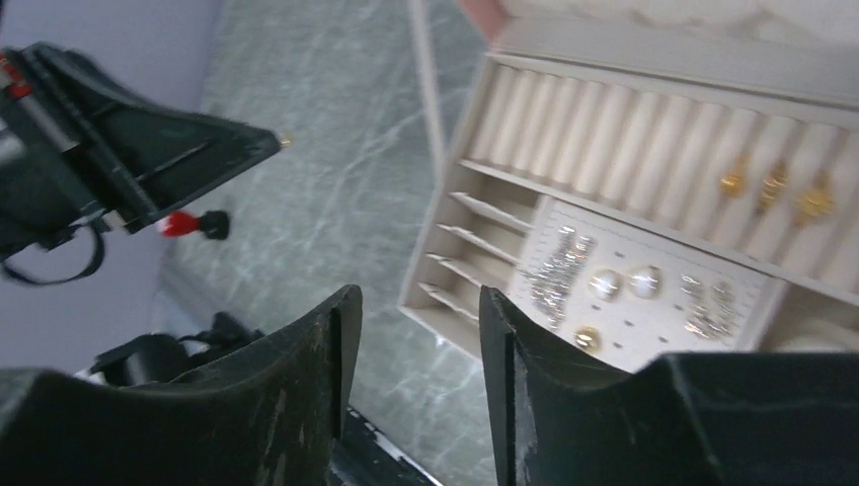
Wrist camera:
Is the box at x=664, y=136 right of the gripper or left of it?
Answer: Right.
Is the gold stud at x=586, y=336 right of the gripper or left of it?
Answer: Right.
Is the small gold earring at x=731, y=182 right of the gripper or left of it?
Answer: Right.
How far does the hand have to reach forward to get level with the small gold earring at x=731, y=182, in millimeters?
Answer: Approximately 59 mm.
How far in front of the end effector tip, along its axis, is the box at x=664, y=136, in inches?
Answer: Approximately 3.6 in.
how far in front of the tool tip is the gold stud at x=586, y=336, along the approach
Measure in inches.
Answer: Approximately 0.9 in.
